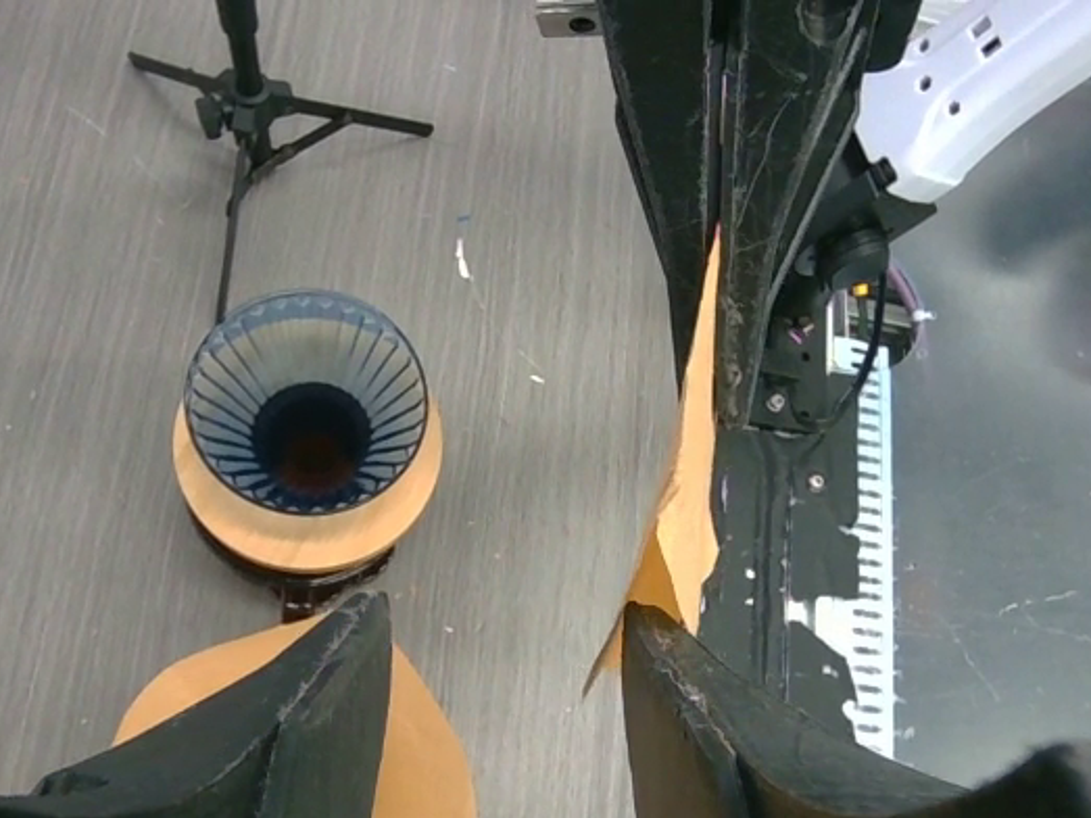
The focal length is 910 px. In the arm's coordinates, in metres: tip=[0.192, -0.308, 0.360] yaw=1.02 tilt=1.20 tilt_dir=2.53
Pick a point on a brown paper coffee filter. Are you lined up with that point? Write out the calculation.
Brown paper coffee filter: pixel (422, 814)
Going straight down, the gripper lands at: (417, 744)
Error right in the picture ≈ -0.006 m
Error up in the picture ≈ -0.032 m
Picture right, in the arm's axes = (cos(yaw), sin(yaw)) = (cos(1.02), sin(1.02)) = (0.523, 0.852)
Picture up, in the arm's axes = (-sin(yaw), cos(yaw)) = (-0.852, 0.523)
Move = error right × picture right + error up × picture up = -0.006 × (0.523, 0.852) + (-0.032) × (-0.852, 0.523) = (0.024, -0.022) m
New position = tip + move = (0.192, -0.308) + (0.024, -0.022) = (0.216, -0.330) m
Distance to move = √(0.024² + (-0.022)²) = 0.033 m
Lined up (within 0.02 m)? 0.033 ≥ 0.02, so no
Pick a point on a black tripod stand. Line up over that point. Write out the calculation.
Black tripod stand: pixel (243, 103)
Going straight down, the gripper lands at: (417, 744)
Error right in the picture ≈ -0.108 m
Error up in the picture ≈ 0.325 m
Picture right, in the arm's axes = (cos(yaw), sin(yaw)) = (cos(1.02), sin(1.02)) = (0.523, 0.852)
Picture up, in the arm's axes = (-sin(yaw), cos(yaw)) = (-0.852, 0.523)
Move = error right × picture right + error up × picture up = -0.108 × (0.523, 0.852) + 0.325 × (-0.852, 0.523) = (-0.333, 0.078) m
New position = tip + move = (0.192, -0.308) + (-0.333, 0.078) = (-0.141, -0.230) m
Distance to move = √((-0.333)² + 0.078²) = 0.342 m
Already lined up (within 0.02 m)? 0.342 ≥ 0.02, so no
